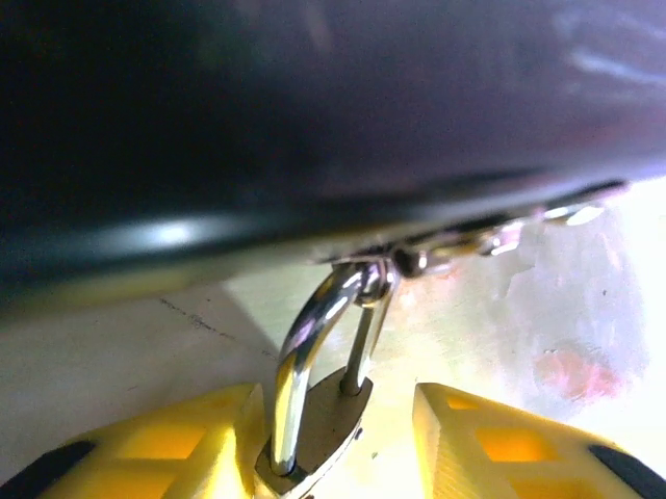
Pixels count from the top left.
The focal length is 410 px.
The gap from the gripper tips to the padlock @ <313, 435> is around 0.019 metres.
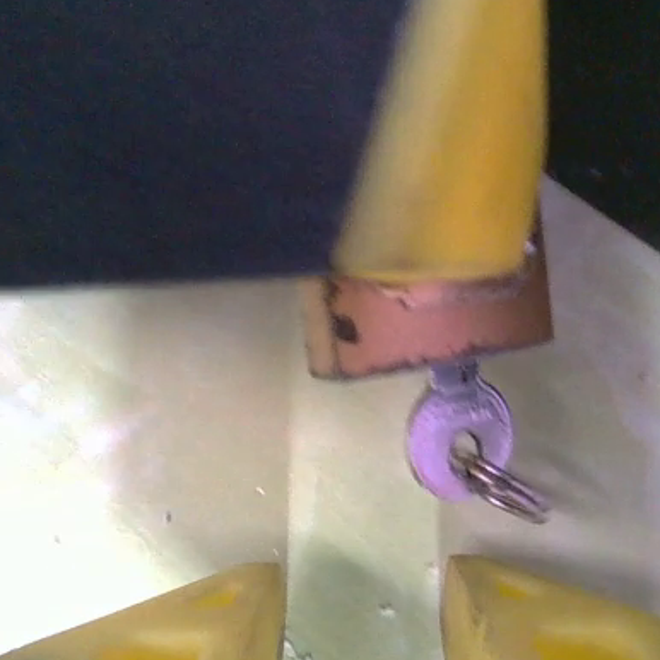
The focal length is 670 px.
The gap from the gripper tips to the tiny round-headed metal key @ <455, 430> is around 0.026 metres.
